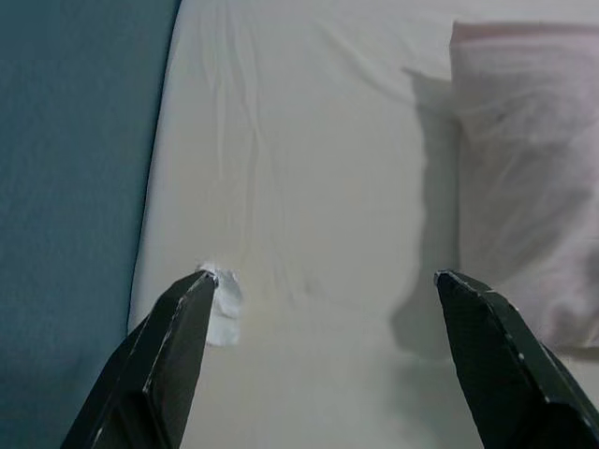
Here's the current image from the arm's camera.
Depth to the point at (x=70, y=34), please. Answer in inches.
Its depth is about 12 in.

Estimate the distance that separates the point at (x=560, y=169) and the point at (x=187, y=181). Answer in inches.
Roughly 14 in in a straight line.

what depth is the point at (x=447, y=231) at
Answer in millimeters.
It's about 410 mm away.

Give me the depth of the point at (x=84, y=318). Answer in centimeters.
30 cm or so.

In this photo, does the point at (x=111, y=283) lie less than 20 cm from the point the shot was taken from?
No

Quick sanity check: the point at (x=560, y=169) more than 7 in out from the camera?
Yes

